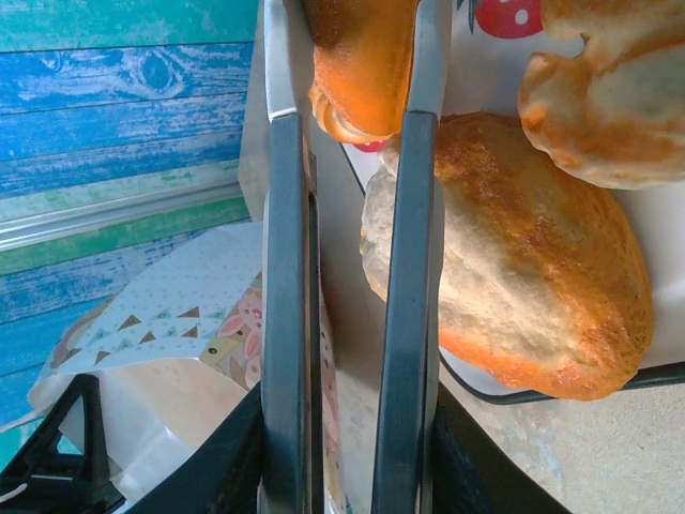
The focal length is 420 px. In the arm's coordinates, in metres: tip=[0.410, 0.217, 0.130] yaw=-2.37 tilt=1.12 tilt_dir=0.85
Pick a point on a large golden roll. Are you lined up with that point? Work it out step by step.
Large golden roll: at (514, 257)
Going straight down, the gripper lands at: (606, 294)
Error right in the picture ≈ -0.021 m
Error up in the picture ≈ 0.006 m
Picture right, in the arm's axes = (cos(yaw), sin(yaw)) = (cos(-2.37), sin(-2.37)) = (-0.717, -0.697)
Picture up, in the arm's axes = (-sin(yaw), cos(yaw)) = (0.697, -0.717)
Move = error right × picture right + error up × picture up = -0.021 × (-0.717, -0.697) + 0.006 × (0.697, -0.717) = (0.019, 0.010) m
Goal = tip + move = (0.410, 0.217) + (0.019, 0.010) = (0.429, 0.227) m
Length of the move = √(0.019² + 0.010²) = 0.021 m
Lined up (within 0.02 m)? 0.021 ≥ 0.02, so no
